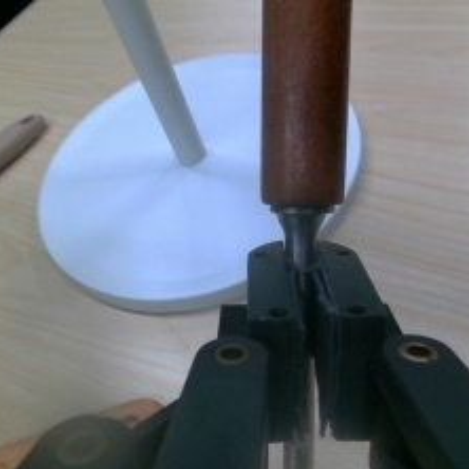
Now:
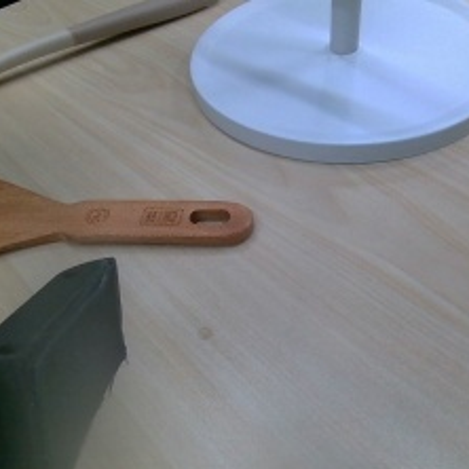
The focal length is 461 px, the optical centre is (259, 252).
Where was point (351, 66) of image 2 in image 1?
[206, 174]
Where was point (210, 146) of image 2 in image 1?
[93, 325]
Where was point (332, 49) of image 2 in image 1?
[181, 162]
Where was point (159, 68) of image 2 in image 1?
[9, 237]
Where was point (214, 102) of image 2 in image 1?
[80, 274]
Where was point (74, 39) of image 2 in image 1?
out of view
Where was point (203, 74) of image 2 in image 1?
[58, 240]
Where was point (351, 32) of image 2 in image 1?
[193, 144]
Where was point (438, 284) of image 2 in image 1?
hidden
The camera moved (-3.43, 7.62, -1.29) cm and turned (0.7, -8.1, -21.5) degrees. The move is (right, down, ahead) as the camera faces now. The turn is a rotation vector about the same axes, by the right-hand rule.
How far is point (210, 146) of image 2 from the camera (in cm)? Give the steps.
In image 1: (93, 325)
Lens distortion: small
Without the rotation = (93, 325) rotated by (-0.7, 8.1, 21.5) degrees = (147, 276)
Parallax in y = 276 - 146 = 130 px
Pixels from centre = 276 - 252 = 24 px
Depth = (focal length * move down - pixels from centre * move ahead) / parallax = (461 * 7.62 - 24 * (-1.29)) / 130 = (3512.82 - (-30.96)) / 130 = 3543.78 / 130 = 27.3 cm
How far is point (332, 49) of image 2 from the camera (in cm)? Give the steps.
In image 1: (181, 162)
Lens distortion: small
Without the rotation = (181, 162) rotated by (-0.7, 8.1, 21.5) degrees = (282, 158)
Parallax in y = 158 - 49 = 109 px
Pixels from centre = 158 - 252 = -94 px
Depth = (focal length * move down - pixels from centre * move ahead) / parallax = (461 * 7.62 - (-94) * (-1.29)) / 109 = (3512.82 - 121.26) / 109 = 3391.56 / 109 = 31.1 cm
